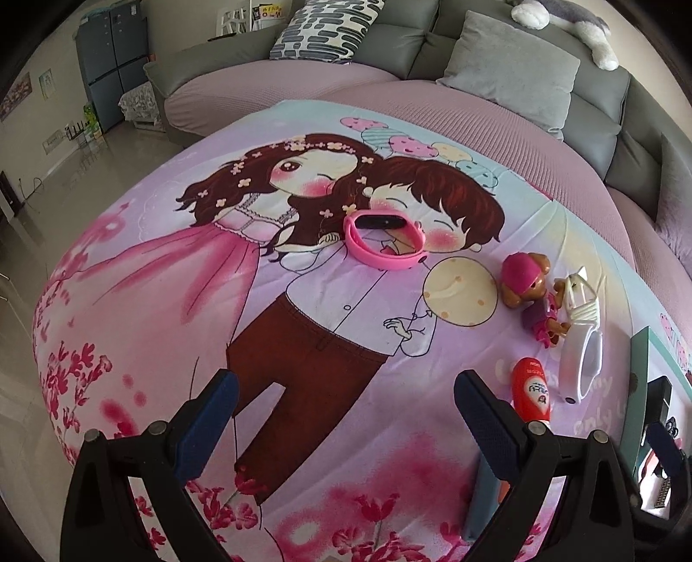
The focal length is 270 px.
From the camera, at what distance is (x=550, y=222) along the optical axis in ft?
0.78

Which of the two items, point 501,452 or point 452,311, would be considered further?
point 452,311

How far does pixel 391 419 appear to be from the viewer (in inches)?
5.48

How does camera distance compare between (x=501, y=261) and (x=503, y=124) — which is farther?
(x=503, y=124)

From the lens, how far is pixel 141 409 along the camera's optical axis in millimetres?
123

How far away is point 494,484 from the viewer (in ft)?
0.34

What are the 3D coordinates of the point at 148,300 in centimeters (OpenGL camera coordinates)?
(-14.7, -0.2, -16.0)

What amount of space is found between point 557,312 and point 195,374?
0.855ft

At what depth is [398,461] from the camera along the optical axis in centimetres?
12.6

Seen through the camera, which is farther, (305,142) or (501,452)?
(305,142)

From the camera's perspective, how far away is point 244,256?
18.8cm

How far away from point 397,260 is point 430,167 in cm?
15.2

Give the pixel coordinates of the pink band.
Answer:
(383,246)

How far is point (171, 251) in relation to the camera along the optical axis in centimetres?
18.7

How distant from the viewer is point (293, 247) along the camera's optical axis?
0.20 m

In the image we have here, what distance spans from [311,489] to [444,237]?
208 millimetres

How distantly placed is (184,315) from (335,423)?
0.401 ft

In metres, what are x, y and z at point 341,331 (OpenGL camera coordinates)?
(-0.002, -0.021, -0.165)
